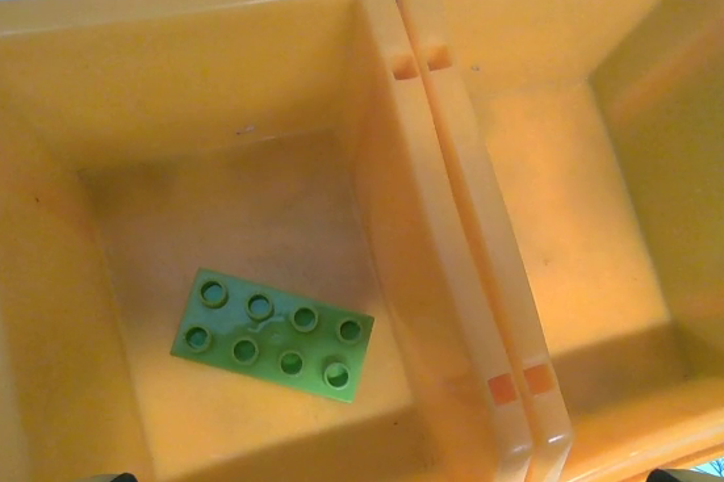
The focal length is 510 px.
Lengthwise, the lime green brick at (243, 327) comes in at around 6.3 centimeters.
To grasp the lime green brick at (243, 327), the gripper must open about 3.0 centimeters.
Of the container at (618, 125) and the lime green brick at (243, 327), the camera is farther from the container.
